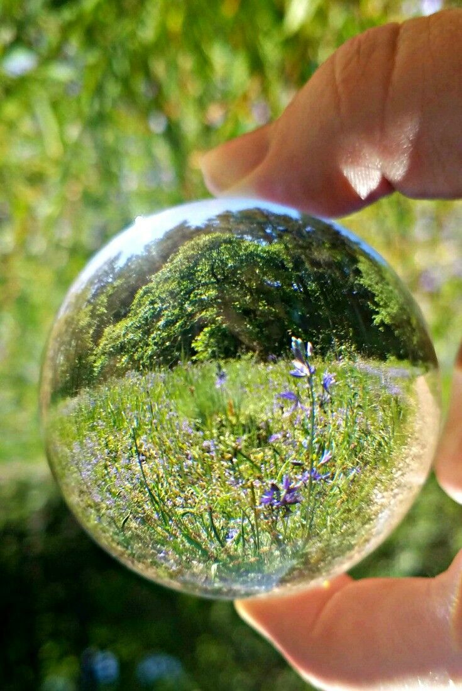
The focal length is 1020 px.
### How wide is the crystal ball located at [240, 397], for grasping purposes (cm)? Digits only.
6

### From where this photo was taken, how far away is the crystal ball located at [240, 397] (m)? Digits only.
0.15

